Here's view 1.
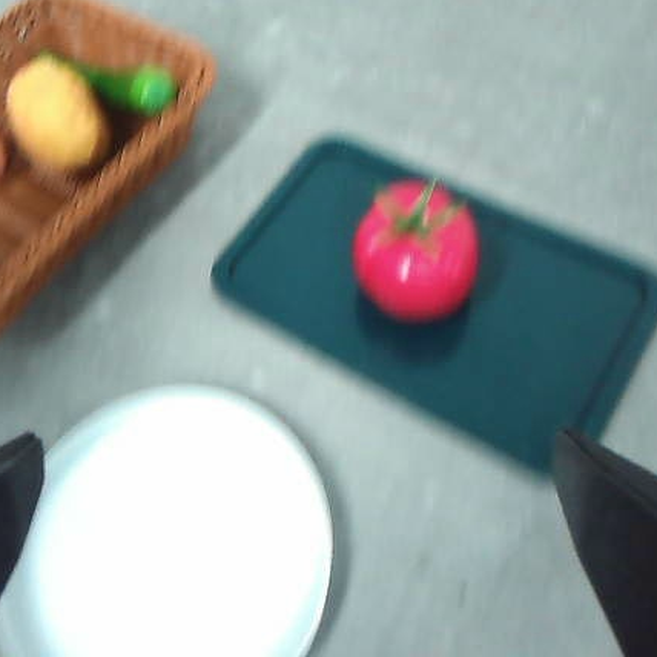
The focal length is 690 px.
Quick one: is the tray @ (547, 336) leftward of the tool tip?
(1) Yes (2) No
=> (2) No
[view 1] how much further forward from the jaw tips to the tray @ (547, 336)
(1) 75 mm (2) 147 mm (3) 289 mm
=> (3) 289 mm
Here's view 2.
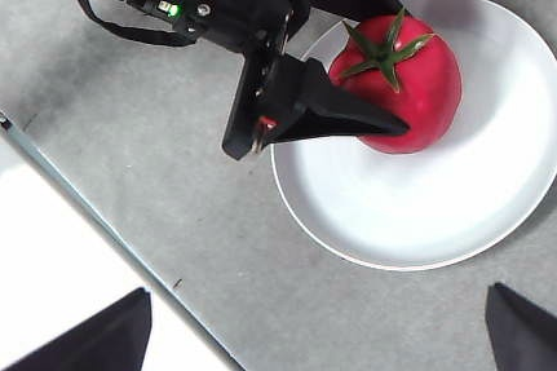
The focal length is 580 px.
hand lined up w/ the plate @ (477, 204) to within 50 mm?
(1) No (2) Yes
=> (1) No
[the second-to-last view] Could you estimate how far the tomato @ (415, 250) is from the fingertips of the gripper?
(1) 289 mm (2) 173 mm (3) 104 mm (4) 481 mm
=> (1) 289 mm
